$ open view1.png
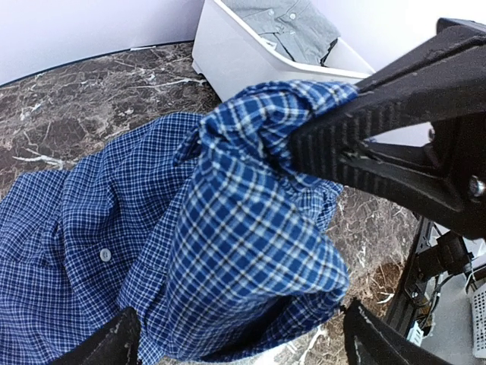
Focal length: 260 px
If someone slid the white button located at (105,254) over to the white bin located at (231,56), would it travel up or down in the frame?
up

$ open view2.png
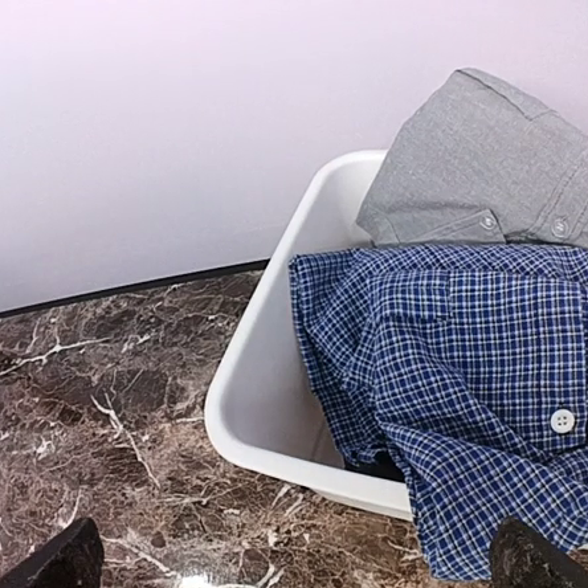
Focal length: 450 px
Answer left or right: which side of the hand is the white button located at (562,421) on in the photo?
right

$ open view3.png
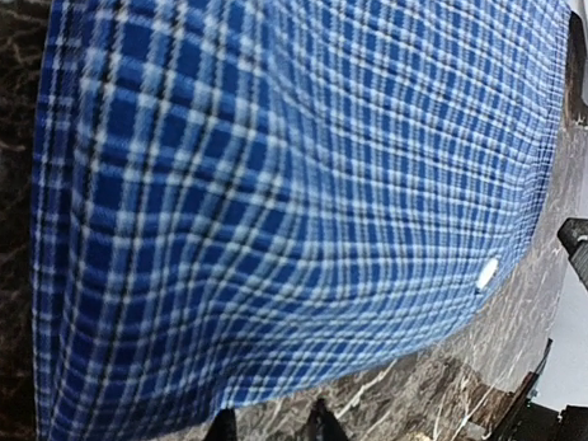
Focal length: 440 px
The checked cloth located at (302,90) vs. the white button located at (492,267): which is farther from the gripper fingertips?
white button

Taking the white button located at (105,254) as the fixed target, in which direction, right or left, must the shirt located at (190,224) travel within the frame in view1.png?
left

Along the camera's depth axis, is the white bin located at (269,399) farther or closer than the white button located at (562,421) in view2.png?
farther

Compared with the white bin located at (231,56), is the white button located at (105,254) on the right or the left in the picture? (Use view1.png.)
left

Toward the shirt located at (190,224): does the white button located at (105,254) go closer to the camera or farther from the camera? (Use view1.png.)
closer

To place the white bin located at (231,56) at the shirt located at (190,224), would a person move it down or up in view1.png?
down

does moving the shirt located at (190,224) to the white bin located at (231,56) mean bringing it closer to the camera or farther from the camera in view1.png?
farther

